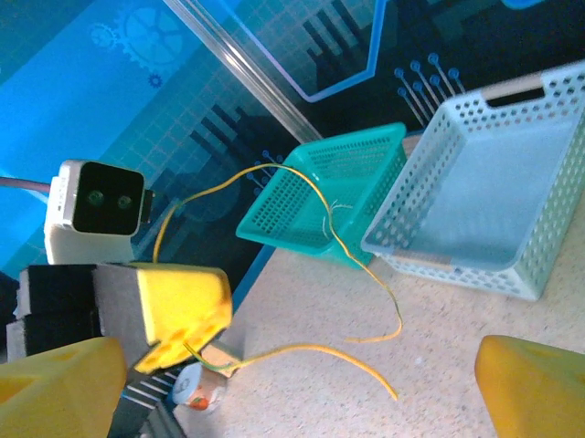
Question: How much more distant from the viewpoint is pixel (x=253, y=150) than pixel (x=490, y=15)?
Answer: 390 millimetres

Question: How much more distant from the viewpoint is pixel (x=243, y=67) than pixel (x=139, y=211)?
Answer: 623 millimetres

Question: Please tell me the depth of pixel (x=488, y=139) as seen from the camera.
Answer: 563 millimetres

Question: How far into the scene is pixel (x=424, y=163), counting from the camera?
Answer: 550 millimetres

Question: Pixel (x=409, y=227) — depth?
Answer: 538 millimetres

Question: Report the point-to-point distance between pixel (x=243, y=67) and pixel (x=253, y=150).
Answer: 194 millimetres

Question: Quick check: how far is pixel (x=490, y=15) from pixel (x=409, y=227)?
Answer: 319 millimetres

